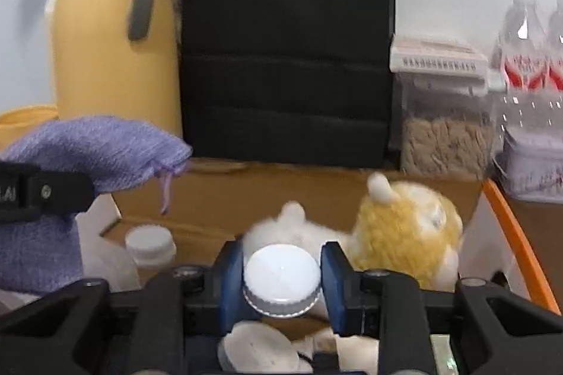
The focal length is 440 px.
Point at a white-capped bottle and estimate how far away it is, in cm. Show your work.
Pixel: (281, 271)
Opposite edges: (282, 243), (282, 319)
Size in the image = 319 - 243 = 76 px
Actual size ≈ 2.2 cm
Distance = focal length · actual size / size in the image = 440 · 2.2 / 76 = 12.7 cm
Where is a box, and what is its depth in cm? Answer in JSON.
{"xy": [518, 241], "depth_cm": 21.5}
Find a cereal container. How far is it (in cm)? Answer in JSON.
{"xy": [444, 130], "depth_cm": 44.2}
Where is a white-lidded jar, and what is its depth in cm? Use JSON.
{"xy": [150, 246], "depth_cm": 31.5}
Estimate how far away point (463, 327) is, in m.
0.079
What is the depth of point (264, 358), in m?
0.192
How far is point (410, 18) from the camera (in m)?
0.542
